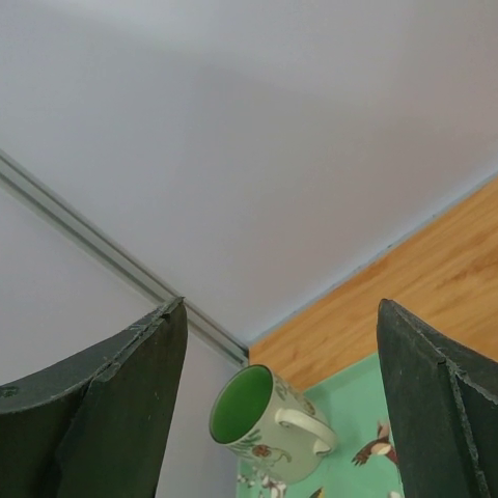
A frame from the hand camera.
Along the approach direction, how far must the gripper still advance to reach the green tray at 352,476, in centimeters? 3.8 centimeters
Which direction, left or right, aligns the end effector with the green tray? Right
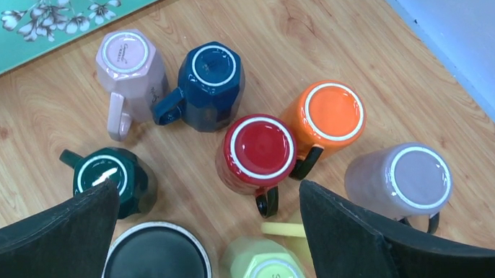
Along the approach direction, how far must the gripper still advance to reach the pink mug at 131,75, in centimeters? 18.3 centimeters
Which direction, left or right, aligns the end effector with the pink mug at 131,75? Left
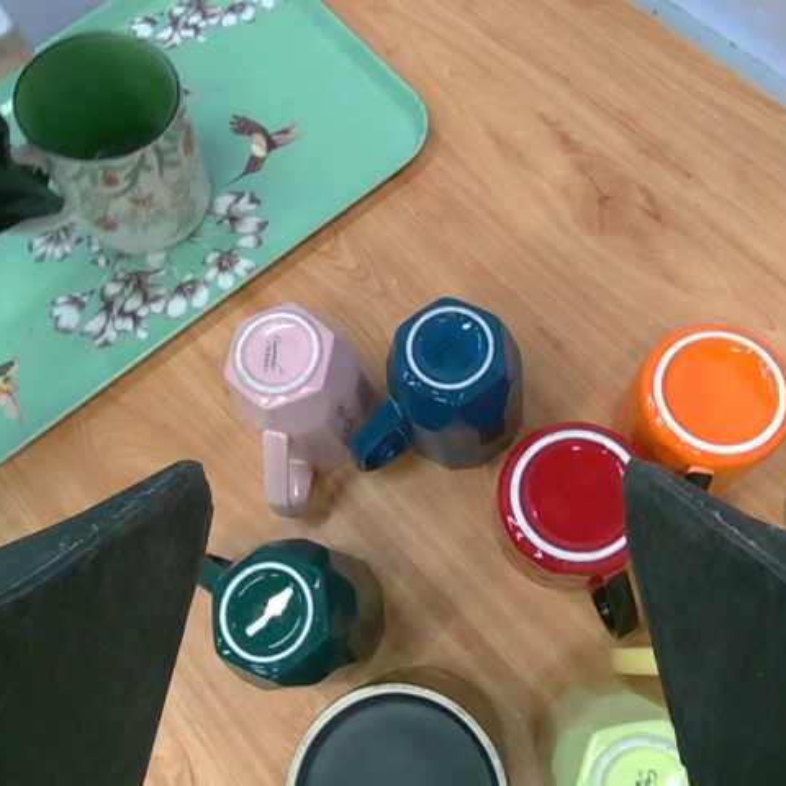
Along the approach direction, how far must the gripper still advance to reach the pink mug at 293,372, in centimeters? 16.9 centimeters
Which direction, left or right, aligns the end effector with the red mug at 562,470? Right
